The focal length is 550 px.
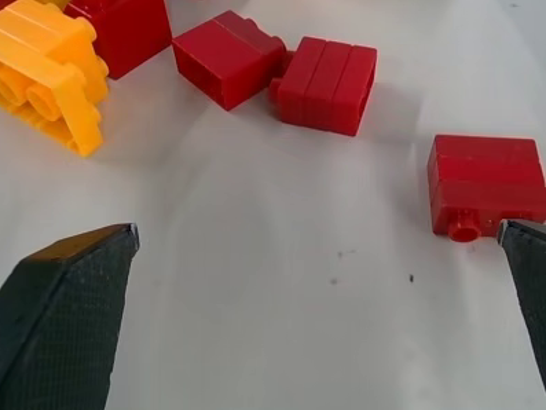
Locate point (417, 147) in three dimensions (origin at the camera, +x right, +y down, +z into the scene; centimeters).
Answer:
(4.8, -1.9, 17.8)

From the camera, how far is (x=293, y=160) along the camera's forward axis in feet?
0.58

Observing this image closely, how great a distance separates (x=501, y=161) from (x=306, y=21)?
10.7 cm

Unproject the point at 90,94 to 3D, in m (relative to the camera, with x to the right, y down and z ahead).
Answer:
(-0.064, -0.039, 0.192)

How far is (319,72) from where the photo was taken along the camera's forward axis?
182 mm

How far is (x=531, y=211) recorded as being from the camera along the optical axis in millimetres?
144

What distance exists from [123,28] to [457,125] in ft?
0.40

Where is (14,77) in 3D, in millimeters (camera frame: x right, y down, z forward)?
(-82, -41, 176)

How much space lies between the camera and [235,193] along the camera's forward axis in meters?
0.17

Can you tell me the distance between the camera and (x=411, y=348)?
0.14 metres

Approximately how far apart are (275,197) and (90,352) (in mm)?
97

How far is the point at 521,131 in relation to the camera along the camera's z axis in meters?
0.18

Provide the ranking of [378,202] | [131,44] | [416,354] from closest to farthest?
[416,354] < [378,202] < [131,44]

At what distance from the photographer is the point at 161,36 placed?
0.21 meters

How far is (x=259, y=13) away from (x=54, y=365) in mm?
189

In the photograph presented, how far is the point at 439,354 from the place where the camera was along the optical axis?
135 mm

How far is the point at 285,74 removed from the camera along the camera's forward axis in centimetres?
18.2

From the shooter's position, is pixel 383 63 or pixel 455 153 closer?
pixel 455 153

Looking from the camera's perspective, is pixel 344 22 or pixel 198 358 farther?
pixel 344 22

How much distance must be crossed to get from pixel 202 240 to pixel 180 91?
6.7 cm

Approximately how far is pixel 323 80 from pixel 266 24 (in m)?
0.06

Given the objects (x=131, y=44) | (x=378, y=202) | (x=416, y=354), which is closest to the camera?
(x=416, y=354)

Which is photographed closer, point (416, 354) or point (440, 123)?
point (416, 354)
